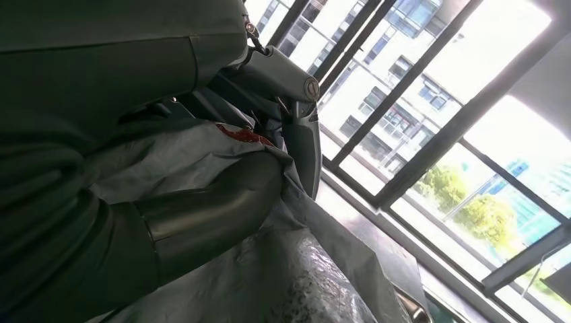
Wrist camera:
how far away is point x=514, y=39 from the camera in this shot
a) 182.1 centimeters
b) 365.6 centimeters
a) 182.1 centimeters
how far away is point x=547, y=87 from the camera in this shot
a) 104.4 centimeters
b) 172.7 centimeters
b) 172.7 centimeters
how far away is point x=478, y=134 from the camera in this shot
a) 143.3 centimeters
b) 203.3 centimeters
b) 203.3 centimeters
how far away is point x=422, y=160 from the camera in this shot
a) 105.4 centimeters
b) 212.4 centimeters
b) 212.4 centimeters
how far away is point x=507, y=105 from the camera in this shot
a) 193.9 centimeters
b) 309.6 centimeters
a) 193.9 centimeters
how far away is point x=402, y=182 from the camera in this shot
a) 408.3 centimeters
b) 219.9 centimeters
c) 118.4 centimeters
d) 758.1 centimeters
b) 219.9 centimeters
